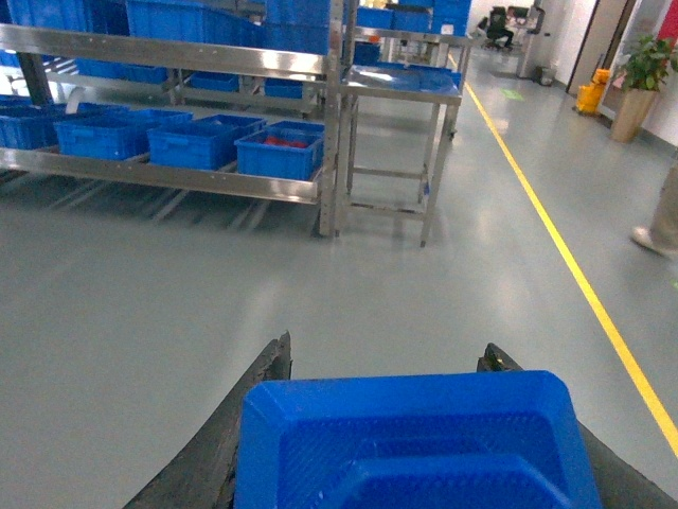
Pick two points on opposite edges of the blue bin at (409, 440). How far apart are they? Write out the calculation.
Real size ≈ 4.9 cm
Opposite edges: (241, 440), (582, 440)
Apparent size = 582 − 241 = 341 px
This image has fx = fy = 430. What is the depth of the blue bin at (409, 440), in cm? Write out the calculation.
Depth = focal length × real size ÷ apparent size = 430 × 4.9 ÷ 341 = 6.2 cm
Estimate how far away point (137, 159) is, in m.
2.05
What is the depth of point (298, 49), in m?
2.12
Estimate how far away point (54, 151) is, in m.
2.07
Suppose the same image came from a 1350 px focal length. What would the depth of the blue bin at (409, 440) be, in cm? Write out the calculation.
Depth = focal length × real size ÷ apparent size = 1350 × 4.9 ÷ 341 = 19.4 cm
